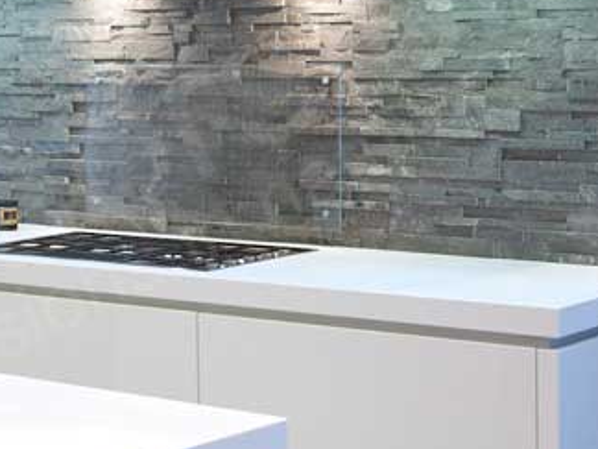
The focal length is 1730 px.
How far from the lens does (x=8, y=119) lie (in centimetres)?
546

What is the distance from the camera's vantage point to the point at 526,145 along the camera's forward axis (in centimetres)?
453

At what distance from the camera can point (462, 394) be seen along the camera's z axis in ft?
12.8

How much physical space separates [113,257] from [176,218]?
1.95 feet

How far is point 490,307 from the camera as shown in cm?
384

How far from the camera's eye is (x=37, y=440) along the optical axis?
226 cm

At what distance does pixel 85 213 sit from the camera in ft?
17.5

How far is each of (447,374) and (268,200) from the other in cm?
119

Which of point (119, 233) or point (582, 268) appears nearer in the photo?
point (582, 268)

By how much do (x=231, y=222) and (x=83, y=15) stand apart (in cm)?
82

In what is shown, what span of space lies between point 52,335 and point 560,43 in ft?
4.97

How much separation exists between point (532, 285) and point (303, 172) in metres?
1.01

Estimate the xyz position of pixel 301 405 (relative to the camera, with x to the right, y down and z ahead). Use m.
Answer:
(0.00, 0.43, 4.15)

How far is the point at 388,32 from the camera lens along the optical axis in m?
4.71

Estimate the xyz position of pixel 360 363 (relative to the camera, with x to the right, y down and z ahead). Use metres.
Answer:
(0.14, 0.32, 4.05)

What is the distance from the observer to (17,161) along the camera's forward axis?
17.9 feet

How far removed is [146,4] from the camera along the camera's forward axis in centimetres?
514

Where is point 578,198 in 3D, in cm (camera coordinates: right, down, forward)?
(70, -7, 446)

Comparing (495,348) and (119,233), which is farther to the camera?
(119,233)

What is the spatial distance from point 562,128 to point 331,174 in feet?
2.31
